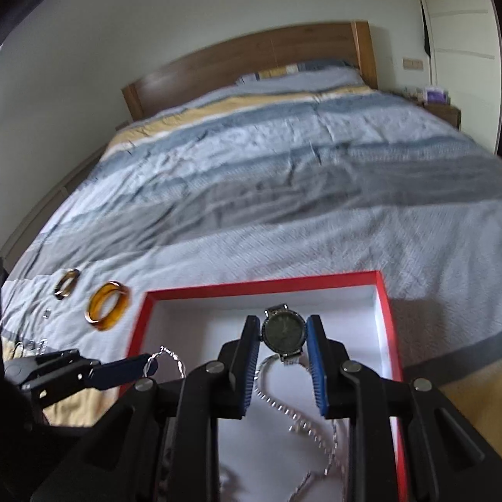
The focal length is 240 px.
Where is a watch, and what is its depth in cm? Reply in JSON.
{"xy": [283, 330], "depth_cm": 11.2}
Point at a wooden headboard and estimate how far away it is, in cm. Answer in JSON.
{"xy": [214, 66], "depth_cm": 116.4}
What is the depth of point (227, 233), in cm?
29.1
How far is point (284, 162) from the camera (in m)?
0.418
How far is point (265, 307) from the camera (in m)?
0.197
